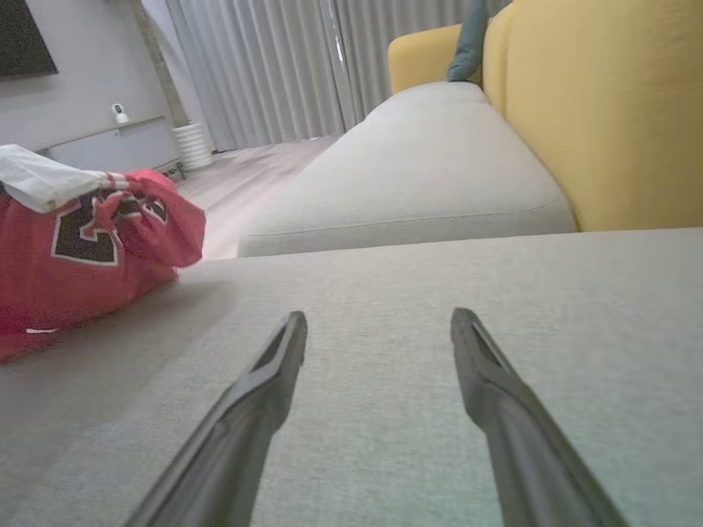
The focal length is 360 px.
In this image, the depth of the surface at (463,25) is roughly 208.6 cm.
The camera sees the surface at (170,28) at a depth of 355.3 cm.
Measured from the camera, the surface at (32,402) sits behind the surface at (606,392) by 9.3 cm.
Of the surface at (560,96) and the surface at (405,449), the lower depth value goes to the surface at (405,449).
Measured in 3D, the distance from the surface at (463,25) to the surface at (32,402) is 248.6 cm.
